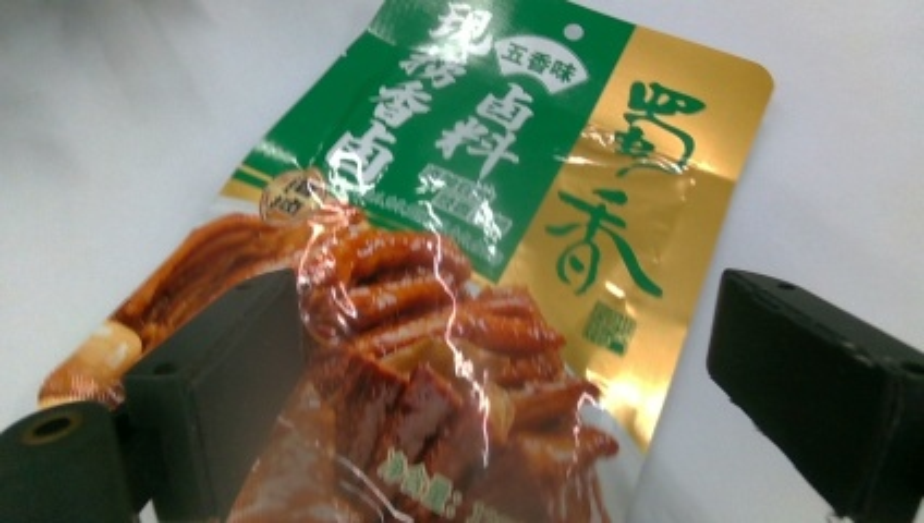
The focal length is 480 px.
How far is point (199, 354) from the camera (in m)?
0.065
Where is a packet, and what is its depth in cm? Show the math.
Pixel: (487, 186)
Edge pixels: (220, 197), (675, 354)
Apparent size = √((675 − 220)² + (354 − 197)²) = 481 px
Real size ≈ 15.9 cm
Depth = focal length × real size / apparent size = 480 × 15.9 / 481 = 15.9 cm
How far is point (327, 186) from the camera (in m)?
0.164
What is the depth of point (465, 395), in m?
0.132
